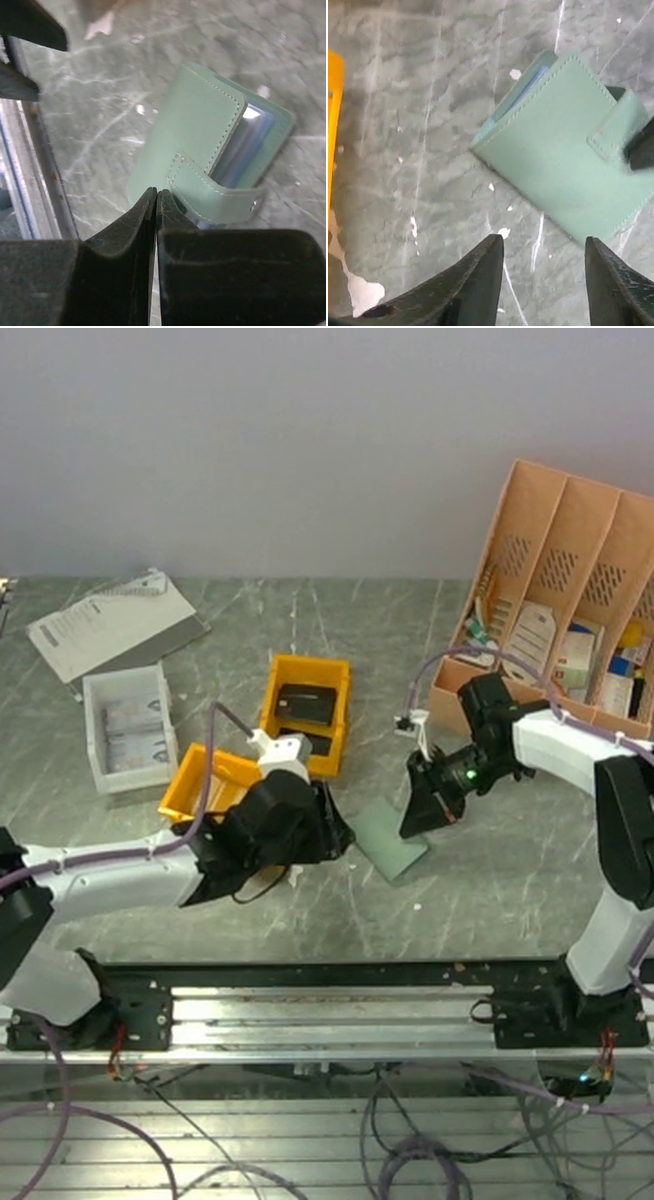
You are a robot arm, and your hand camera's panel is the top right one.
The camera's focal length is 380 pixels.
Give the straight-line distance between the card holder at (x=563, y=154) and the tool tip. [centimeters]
7.5 cm
